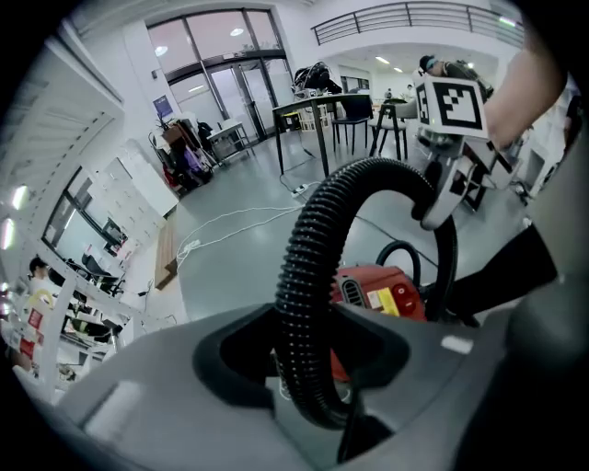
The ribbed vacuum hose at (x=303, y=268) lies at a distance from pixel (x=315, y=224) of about 1.3 inches.
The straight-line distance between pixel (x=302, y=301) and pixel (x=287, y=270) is 1.0 inches.
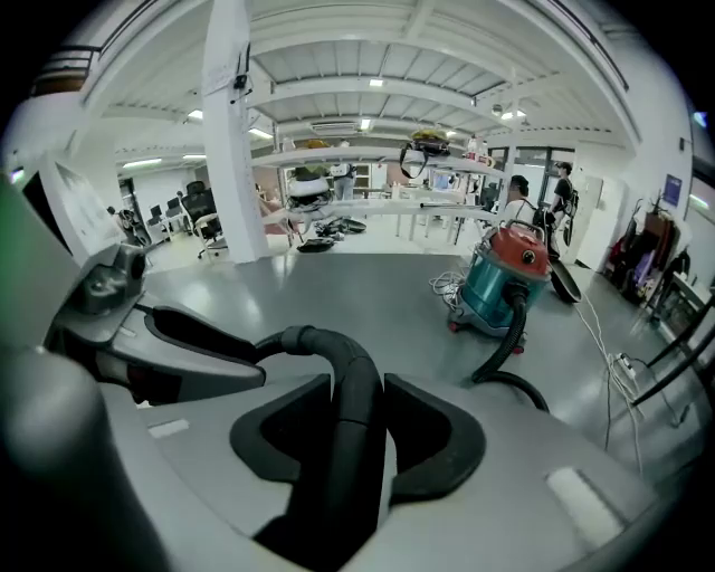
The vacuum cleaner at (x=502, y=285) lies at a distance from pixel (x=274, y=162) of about 57.4 inches.
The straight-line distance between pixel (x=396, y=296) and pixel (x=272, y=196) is 258.5 inches.
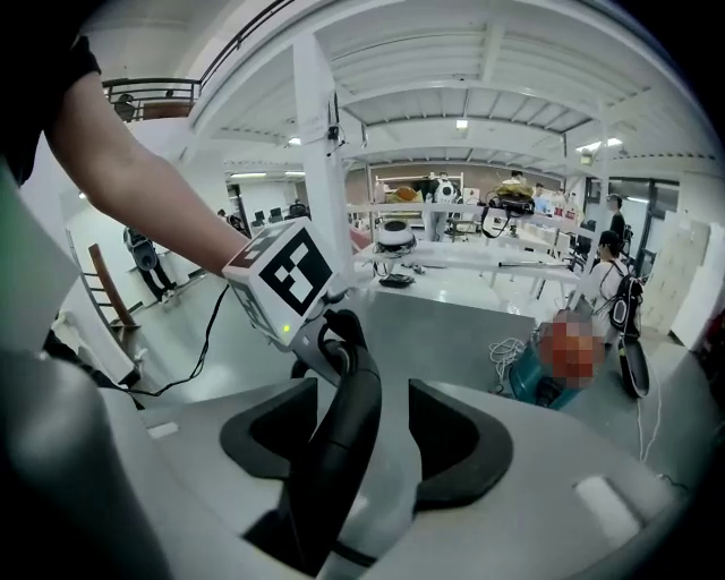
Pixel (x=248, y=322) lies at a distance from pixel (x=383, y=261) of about 48.7 inches.
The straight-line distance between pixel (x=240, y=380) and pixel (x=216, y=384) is 6.8 inches.
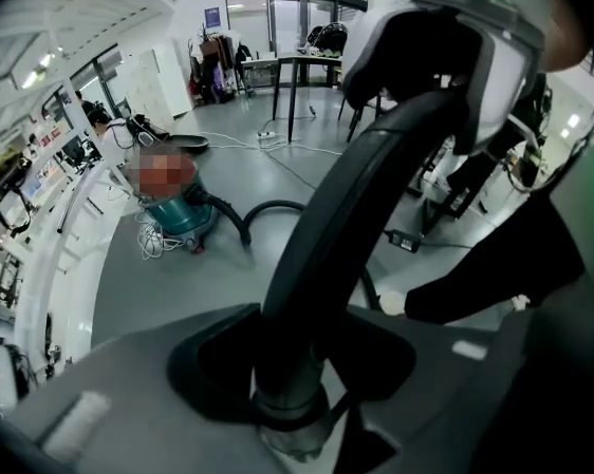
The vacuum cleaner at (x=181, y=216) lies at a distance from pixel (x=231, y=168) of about 27.0 inches.
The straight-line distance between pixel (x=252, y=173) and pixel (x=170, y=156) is 25.5 inches.
